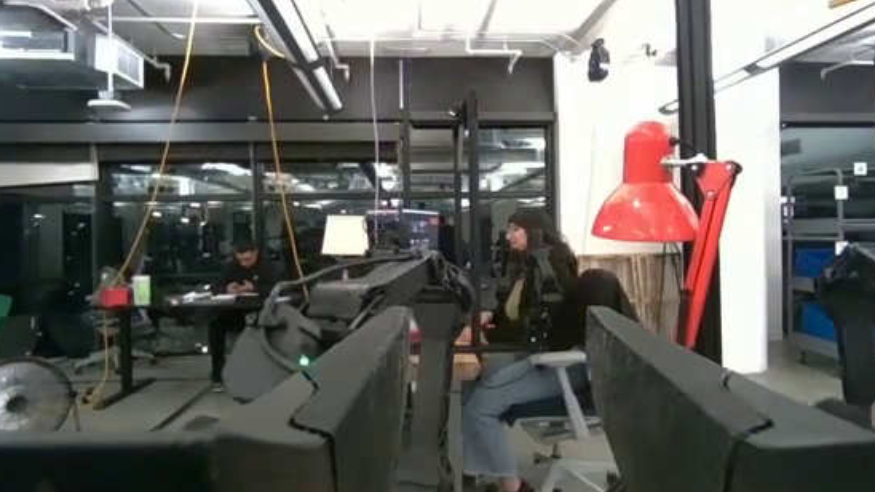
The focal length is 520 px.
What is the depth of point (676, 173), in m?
0.604
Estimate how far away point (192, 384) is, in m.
4.302
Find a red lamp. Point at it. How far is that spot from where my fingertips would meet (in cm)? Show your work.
Where the fingertips would meet: at (501, 328), depth ≈ 11.0 cm
Red lamp: at (647, 214), depth ≈ 57.5 cm
Forward = object depth - fingertip depth = 57.5 - 11.0 = 46.5 cm
Right of the fingertips ≈ 20.6 cm
Down from the fingertips ≈ -4.5 cm
Straight-line distance = √(forward² + right² + down²) = √(46.5² + 20.6² + (-4.5)²) = 51.1 cm
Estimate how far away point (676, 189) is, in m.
0.590
